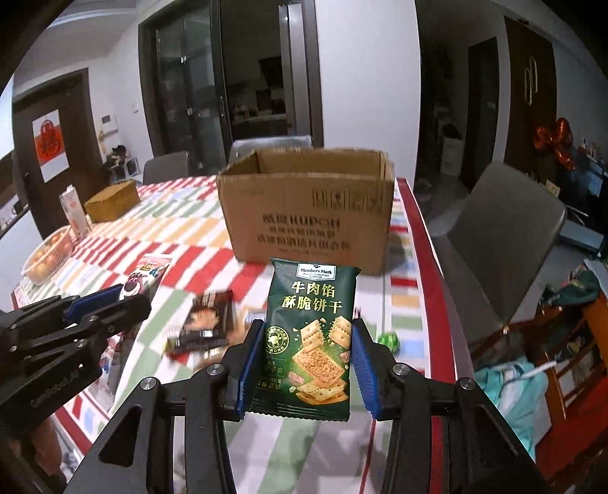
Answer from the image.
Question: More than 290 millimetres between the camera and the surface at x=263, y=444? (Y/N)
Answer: N

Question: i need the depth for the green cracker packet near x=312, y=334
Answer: 10.8 centimetres

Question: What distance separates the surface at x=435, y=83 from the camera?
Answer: 250.1 centimetres

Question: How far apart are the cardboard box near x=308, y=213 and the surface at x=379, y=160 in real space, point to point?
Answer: 17.2 centimetres

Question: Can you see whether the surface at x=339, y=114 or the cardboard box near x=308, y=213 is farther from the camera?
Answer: the surface at x=339, y=114

